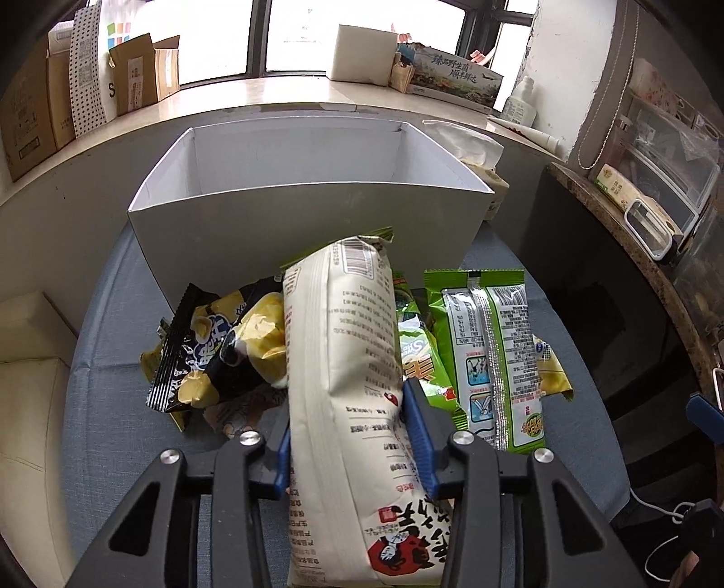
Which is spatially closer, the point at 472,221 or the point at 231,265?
the point at 231,265

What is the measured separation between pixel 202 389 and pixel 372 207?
0.16 m

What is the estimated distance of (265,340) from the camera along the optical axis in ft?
0.47

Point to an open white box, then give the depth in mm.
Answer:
(312, 213), 179 mm

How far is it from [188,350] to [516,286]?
227 mm

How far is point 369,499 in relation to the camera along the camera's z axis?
0.226 ft

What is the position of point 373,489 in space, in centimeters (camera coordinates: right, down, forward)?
(0.5, 5.2, 7.1)

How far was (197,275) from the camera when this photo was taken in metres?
0.19

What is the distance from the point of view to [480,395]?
0.480 ft

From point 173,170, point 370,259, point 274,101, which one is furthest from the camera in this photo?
point 274,101

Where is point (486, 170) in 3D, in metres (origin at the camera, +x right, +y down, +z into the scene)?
(0.198, -0.219, 0.351)

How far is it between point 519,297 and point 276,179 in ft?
1.06

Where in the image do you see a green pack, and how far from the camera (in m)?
[493,362], 0.152 m

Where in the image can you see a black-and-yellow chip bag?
(217, 348)

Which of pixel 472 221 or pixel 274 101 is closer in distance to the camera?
pixel 472 221

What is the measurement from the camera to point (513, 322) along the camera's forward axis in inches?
6.32

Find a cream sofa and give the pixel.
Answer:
(27,407)

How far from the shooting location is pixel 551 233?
2.214 ft

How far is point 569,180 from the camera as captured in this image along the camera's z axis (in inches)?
16.57

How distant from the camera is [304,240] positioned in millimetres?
196

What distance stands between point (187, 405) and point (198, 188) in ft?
0.97

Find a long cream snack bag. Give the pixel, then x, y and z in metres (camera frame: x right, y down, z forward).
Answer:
(349, 362), at (-0.003, 0.017, 0.096)
